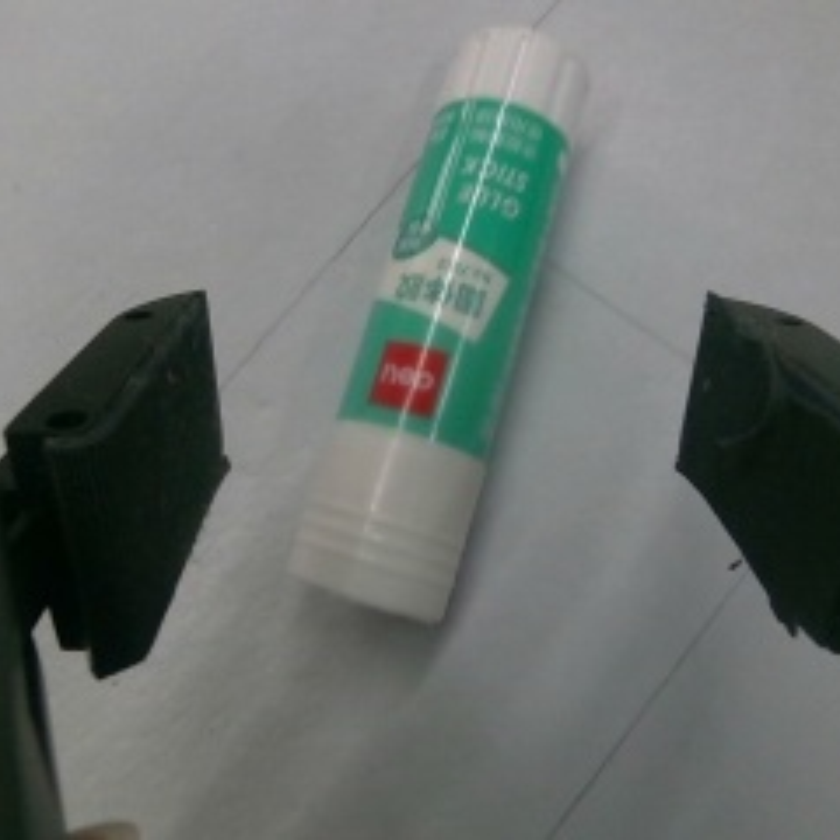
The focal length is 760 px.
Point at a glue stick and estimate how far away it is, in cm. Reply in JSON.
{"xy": [400, 477], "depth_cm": 11.2}
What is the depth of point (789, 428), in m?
0.089
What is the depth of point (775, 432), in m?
0.092
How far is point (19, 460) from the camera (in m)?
0.077
